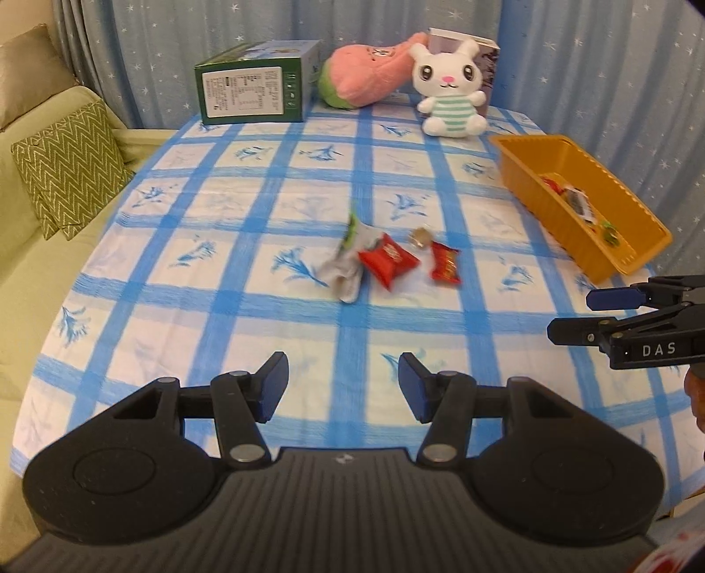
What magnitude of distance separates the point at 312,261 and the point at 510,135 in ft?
1.18

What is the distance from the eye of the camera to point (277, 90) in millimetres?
507

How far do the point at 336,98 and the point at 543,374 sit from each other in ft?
1.88

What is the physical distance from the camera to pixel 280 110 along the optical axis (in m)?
0.54

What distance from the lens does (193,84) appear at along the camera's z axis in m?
0.93

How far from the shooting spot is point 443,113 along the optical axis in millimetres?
498

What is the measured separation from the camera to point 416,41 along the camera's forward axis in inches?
19.40

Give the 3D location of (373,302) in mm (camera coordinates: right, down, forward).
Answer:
(28, 22, 306)

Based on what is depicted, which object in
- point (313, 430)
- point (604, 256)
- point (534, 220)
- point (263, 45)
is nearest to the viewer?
point (313, 430)

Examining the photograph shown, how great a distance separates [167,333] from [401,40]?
86.5 cm

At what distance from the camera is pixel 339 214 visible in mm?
387

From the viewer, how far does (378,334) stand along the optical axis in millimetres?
284

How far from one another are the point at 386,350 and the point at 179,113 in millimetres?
1224

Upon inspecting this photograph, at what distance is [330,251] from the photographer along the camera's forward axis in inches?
13.68

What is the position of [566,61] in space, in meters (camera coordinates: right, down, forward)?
(0.555, -0.540, 0.539)

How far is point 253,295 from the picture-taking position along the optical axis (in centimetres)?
30.6

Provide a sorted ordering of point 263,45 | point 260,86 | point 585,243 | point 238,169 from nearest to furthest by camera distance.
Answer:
point 585,243
point 238,169
point 260,86
point 263,45

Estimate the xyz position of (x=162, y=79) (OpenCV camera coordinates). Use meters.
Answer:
(-0.676, -0.746, 0.924)

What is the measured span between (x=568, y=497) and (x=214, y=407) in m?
0.09

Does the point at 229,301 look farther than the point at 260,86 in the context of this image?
No

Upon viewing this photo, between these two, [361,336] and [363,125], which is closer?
[361,336]

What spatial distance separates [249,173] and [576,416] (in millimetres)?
458

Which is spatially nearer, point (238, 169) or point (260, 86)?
point (238, 169)
